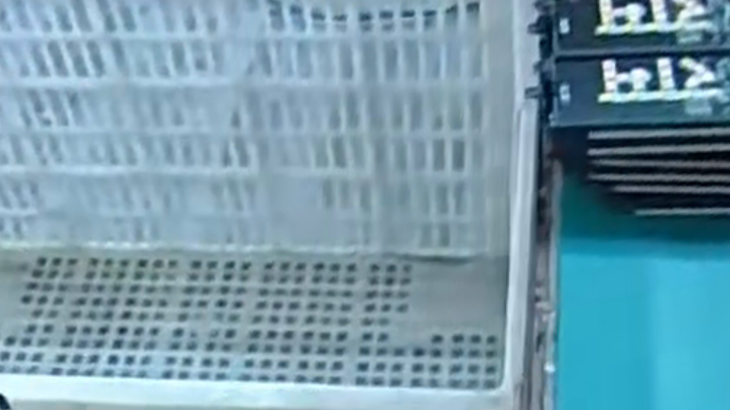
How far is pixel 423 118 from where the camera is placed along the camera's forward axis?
1.123 m

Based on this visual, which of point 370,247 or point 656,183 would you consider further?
point 370,247

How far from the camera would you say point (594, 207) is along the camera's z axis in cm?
40.6

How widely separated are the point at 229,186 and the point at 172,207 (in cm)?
7.6

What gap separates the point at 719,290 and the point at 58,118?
0.955 metres

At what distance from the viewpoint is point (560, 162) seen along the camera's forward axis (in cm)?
40.3

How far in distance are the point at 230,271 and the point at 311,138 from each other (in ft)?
0.665

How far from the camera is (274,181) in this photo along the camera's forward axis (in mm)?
1241

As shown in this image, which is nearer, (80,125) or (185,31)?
(185,31)

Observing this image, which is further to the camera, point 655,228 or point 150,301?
point 150,301

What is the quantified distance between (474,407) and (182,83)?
60.6cm

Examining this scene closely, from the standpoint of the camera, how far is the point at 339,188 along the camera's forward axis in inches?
48.86

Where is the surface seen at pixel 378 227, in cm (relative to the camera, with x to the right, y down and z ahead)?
(1.6, 2.5, 127.3)

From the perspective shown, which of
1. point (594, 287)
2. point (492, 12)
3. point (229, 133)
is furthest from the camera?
point (229, 133)

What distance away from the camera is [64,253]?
4.424 feet

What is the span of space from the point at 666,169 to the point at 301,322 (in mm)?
863

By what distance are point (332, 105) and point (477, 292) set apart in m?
0.253

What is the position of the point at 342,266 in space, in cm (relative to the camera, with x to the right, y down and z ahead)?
(-2.5, 6.9, 127.4)

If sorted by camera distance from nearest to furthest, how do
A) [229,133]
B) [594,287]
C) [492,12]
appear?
[594,287], [492,12], [229,133]

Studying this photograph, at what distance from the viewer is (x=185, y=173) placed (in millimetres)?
1253

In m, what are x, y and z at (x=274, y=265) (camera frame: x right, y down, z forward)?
(-0.102, 0.068, 1.284)

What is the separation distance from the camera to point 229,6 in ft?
3.425

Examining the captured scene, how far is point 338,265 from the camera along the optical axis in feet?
4.180
